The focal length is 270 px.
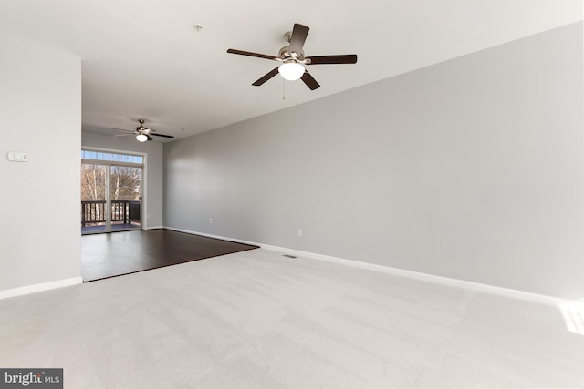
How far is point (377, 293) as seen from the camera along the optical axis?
2.96m

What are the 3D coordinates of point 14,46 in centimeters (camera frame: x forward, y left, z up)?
(287, 299, 160)

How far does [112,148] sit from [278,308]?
23.9ft

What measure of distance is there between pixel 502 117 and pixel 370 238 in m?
2.15

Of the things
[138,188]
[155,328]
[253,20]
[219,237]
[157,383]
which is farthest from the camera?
[138,188]

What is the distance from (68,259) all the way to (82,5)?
8.93ft

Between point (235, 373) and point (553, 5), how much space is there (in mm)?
3903

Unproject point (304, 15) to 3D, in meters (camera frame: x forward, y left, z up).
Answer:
(2.47, -0.11, 1.66)

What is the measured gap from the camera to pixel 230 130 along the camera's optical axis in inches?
250

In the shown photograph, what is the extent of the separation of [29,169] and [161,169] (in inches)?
224

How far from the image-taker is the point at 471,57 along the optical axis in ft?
10.3

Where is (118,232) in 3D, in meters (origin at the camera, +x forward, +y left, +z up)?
(7.40, 4.82, -1.06)

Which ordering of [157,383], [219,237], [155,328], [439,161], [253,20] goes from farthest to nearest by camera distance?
[219,237] > [439,161] > [253,20] > [155,328] > [157,383]

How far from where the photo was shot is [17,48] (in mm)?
2893

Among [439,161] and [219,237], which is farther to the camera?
[219,237]

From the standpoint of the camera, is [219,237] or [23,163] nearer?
[23,163]

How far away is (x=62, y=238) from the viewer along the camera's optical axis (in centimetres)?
316

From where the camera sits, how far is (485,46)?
2.99m

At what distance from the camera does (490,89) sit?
303 cm

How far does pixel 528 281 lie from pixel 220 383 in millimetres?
3185

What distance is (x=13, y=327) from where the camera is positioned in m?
2.15

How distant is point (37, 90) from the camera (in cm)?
301
